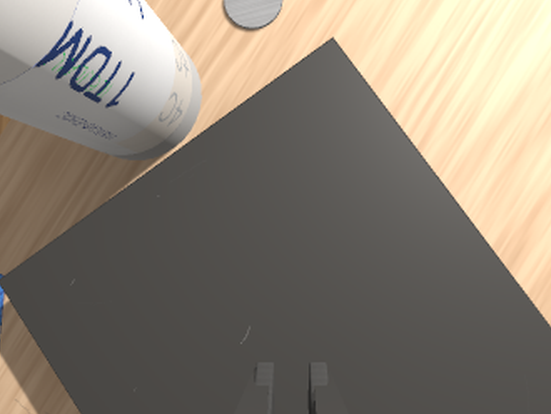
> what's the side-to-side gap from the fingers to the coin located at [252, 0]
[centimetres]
Just about 1.6cm left.
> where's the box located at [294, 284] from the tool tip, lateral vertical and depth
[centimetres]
Roughly 0.1cm right, 1.2cm up and 3.7cm forward.
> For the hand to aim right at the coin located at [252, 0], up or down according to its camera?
Up in the wrist-cam view.
